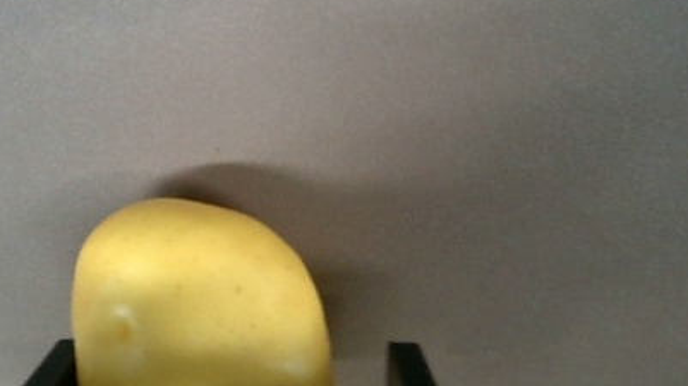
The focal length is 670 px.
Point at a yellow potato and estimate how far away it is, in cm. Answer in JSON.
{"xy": [203, 354], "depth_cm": 12.6}
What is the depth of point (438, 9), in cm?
13.1
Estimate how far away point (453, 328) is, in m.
0.16
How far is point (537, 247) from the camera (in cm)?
14.9
